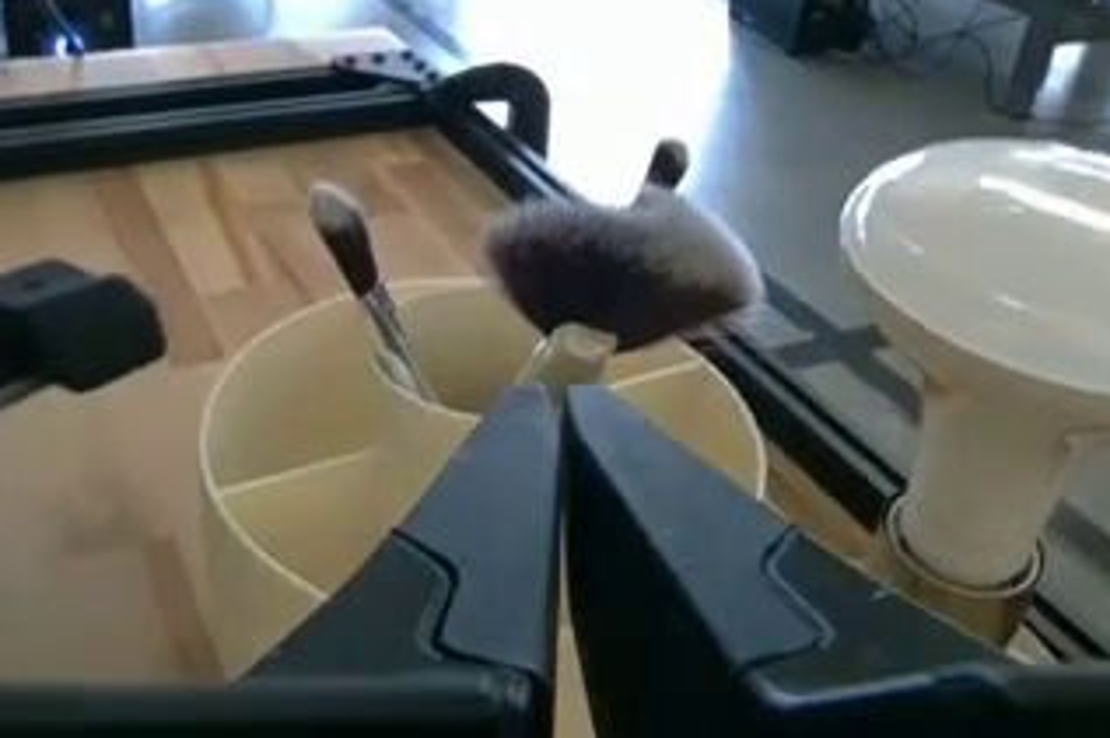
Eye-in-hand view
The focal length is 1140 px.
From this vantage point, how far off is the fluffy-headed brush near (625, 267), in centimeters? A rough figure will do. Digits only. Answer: 26
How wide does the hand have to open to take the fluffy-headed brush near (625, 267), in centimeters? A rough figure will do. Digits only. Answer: 3
